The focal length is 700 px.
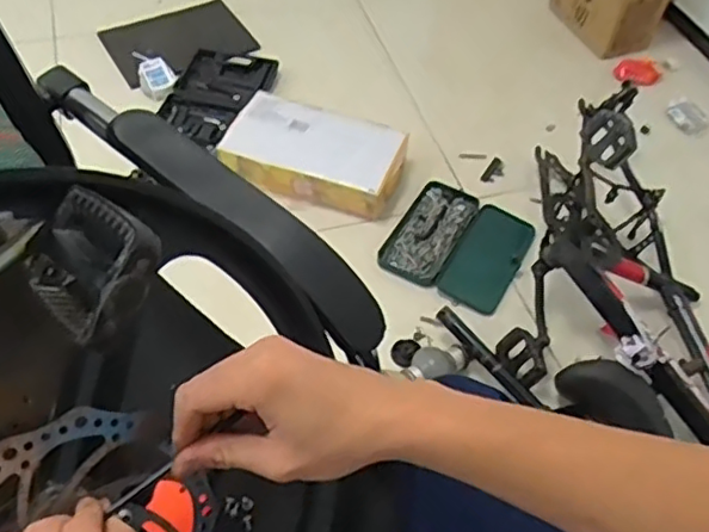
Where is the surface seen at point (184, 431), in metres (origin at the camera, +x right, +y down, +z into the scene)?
(-0.092, 0.090, 0.380)

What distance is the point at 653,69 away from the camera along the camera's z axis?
5.522ft

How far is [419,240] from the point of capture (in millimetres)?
1365

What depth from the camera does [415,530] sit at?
55.1cm

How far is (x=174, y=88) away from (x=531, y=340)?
970 mm

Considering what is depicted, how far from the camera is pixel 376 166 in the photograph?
56.99 inches

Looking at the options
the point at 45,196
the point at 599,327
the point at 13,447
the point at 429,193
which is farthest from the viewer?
the point at 429,193

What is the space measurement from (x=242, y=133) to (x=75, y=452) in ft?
3.62

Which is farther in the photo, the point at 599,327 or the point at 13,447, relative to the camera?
the point at 599,327

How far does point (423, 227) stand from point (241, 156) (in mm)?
385

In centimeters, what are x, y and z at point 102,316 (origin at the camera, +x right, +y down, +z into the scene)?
(-13.3, 2.7, 36.9)

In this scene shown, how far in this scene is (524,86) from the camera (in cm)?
177.1

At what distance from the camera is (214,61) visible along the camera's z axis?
5.356 feet

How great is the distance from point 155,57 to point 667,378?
1.28 meters

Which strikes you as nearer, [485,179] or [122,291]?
[122,291]

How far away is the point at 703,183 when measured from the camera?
4.924ft

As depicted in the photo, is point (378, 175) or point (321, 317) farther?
point (378, 175)

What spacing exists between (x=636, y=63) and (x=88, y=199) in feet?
5.29

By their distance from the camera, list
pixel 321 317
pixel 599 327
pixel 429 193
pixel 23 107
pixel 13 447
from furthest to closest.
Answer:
1. pixel 429 193
2. pixel 599 327
3. pixel 23 107
4. pixel 321 317
5. pixel 13 447

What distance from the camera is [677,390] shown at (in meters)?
1.09

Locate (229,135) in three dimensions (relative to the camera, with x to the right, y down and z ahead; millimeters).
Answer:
(-260, -273, 1460)

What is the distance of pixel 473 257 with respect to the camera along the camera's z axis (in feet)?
4.38

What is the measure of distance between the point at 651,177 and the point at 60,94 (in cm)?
129.2
